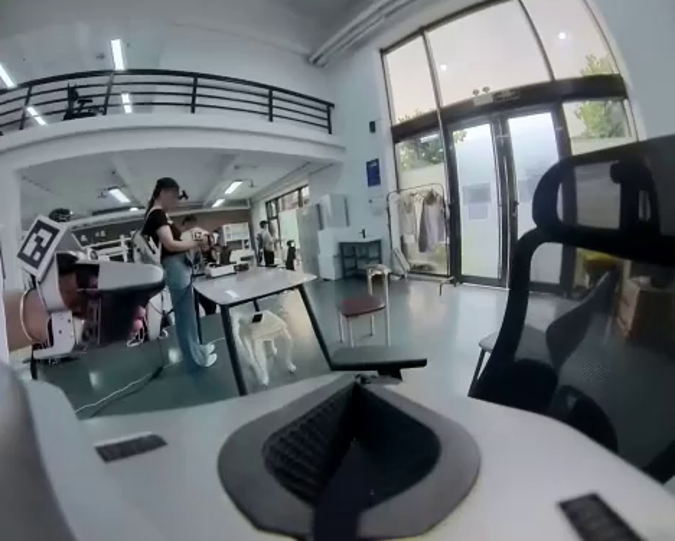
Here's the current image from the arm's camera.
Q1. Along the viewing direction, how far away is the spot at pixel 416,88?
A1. 288 cm

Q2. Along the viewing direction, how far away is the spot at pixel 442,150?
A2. 286 cm

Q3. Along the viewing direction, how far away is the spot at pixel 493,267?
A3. 265 cm

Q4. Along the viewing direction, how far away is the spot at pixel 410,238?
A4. 359 cm

